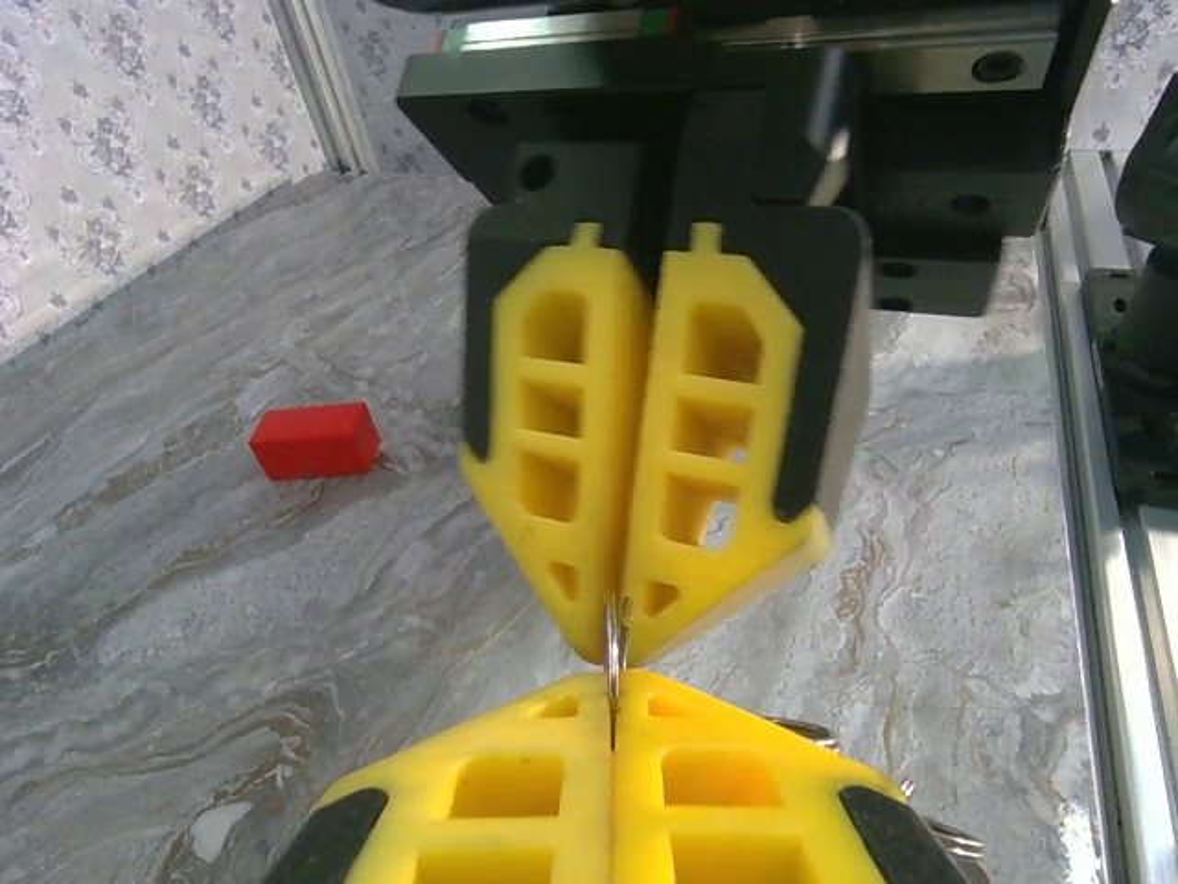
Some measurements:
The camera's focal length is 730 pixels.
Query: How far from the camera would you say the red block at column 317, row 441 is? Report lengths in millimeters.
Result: around 388 millimeters
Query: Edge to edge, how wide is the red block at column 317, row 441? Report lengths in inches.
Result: around 1.5 inches
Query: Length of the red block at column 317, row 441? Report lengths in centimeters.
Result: around 6.7 centimeters
